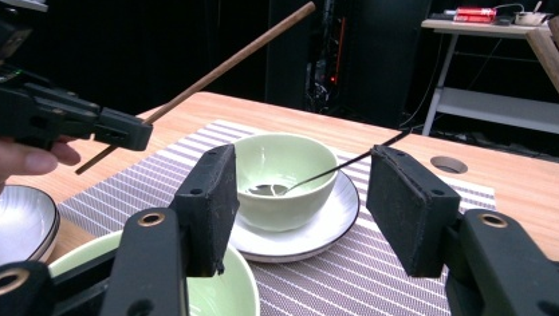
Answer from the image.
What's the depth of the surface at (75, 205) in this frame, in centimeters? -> 33cm
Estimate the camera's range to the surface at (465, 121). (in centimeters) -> 193cm
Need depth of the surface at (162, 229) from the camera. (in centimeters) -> 6cm
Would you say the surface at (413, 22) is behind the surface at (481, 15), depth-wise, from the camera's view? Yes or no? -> yes
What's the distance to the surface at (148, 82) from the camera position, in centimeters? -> 129cm
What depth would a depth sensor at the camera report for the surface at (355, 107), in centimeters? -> 196cm
